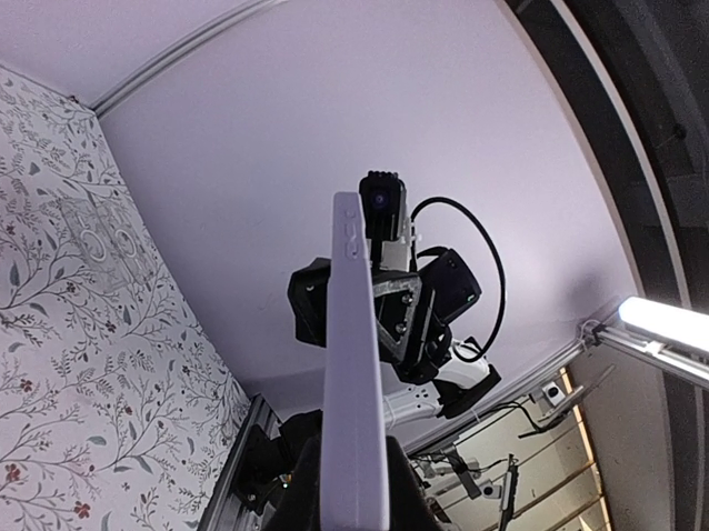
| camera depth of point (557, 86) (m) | 2.23 |
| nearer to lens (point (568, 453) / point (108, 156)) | point (108, 156) |
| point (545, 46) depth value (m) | 2.13 |
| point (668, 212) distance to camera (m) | 1.64 |
